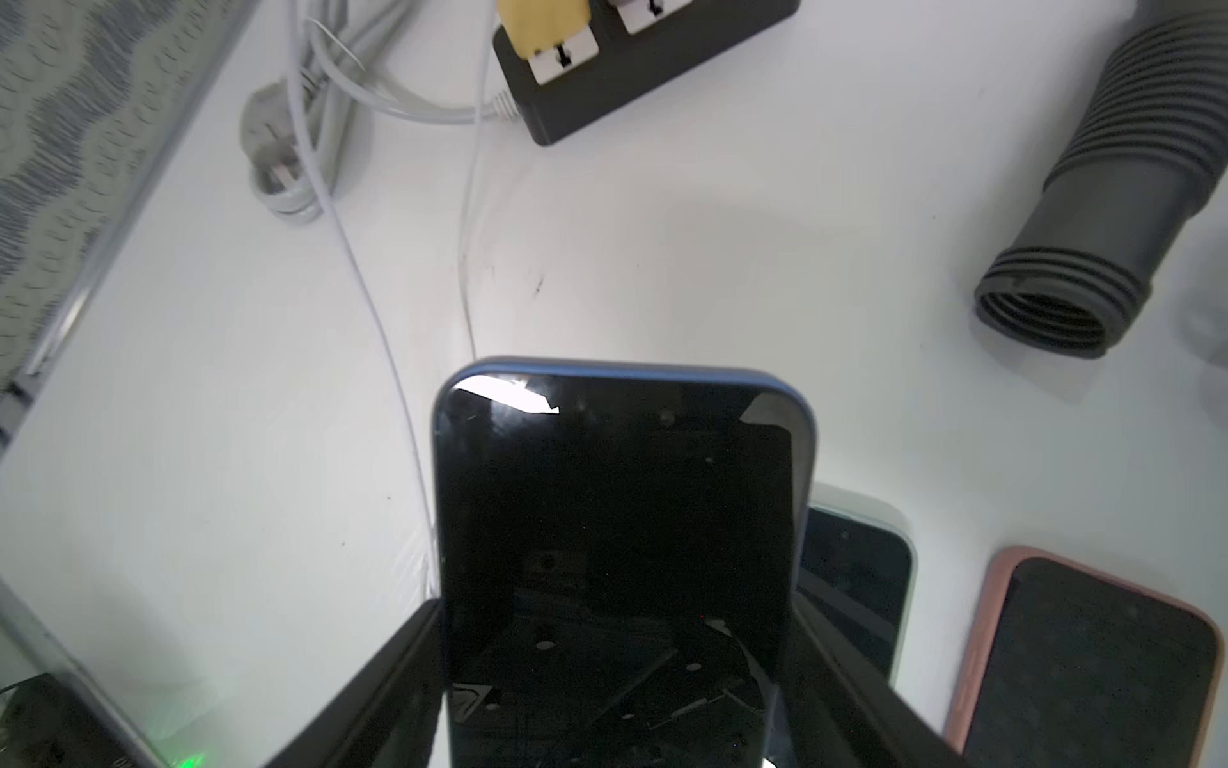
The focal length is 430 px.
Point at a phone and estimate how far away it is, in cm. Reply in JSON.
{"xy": [624, 481], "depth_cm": 7.9}
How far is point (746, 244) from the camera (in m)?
0.220
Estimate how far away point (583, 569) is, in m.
0.083
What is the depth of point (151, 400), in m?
0.269
